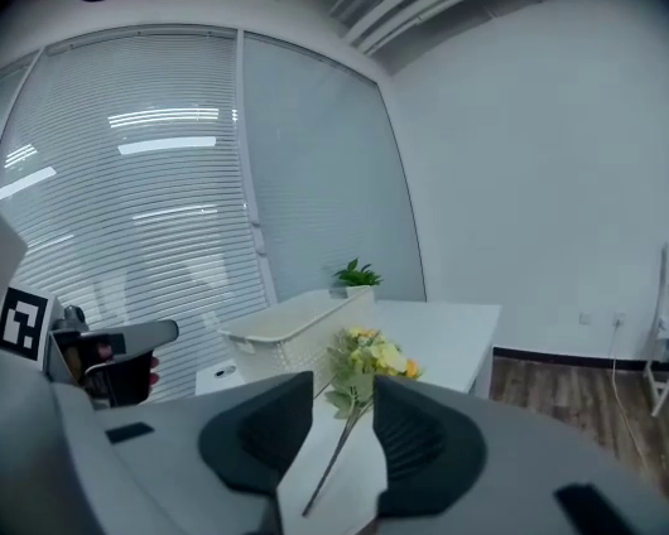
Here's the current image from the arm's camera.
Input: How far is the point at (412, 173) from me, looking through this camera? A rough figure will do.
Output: 1.28 m
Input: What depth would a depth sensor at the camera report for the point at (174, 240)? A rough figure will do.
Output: 0.53 m
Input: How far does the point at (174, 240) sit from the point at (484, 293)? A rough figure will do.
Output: 1.70 m
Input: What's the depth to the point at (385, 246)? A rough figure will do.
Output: 1.08 m
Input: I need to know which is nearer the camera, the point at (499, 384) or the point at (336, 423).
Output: The point at (336, 423)
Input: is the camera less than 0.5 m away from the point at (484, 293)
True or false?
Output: False
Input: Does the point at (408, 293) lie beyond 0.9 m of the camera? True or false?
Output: True
